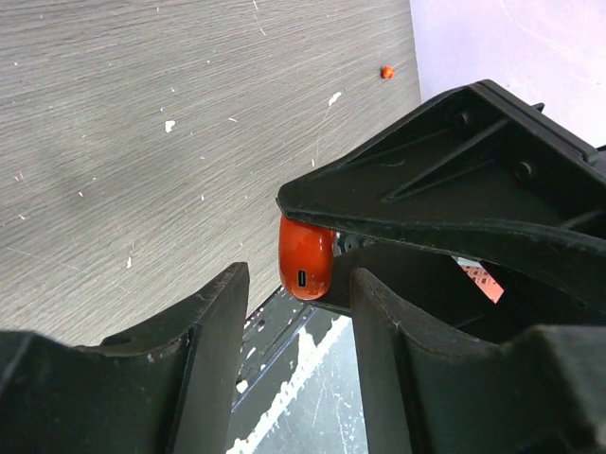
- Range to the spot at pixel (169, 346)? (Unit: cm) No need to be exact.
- Close to 7 cm.
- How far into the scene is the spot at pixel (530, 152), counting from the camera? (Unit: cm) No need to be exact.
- The camera is 11 cm from the spot at pixel (530, 152).
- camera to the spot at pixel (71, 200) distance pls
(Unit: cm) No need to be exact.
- Depth: 23 cm.
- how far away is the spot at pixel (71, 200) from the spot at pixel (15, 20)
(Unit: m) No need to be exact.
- Around 0.10 m.
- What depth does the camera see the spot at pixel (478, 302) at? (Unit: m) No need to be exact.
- The camera is 0.16 m from the spot at pixel (478, 302).
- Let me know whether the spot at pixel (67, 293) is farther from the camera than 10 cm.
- yes
